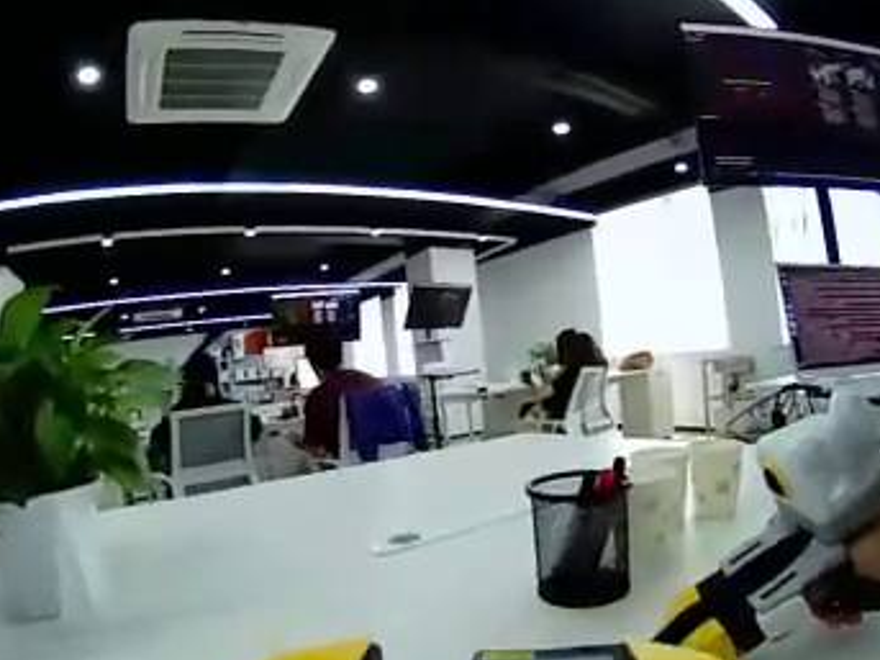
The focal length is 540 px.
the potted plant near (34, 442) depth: 13.4 inches
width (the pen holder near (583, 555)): 2.9 inches
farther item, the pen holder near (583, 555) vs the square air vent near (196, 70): the square air vent
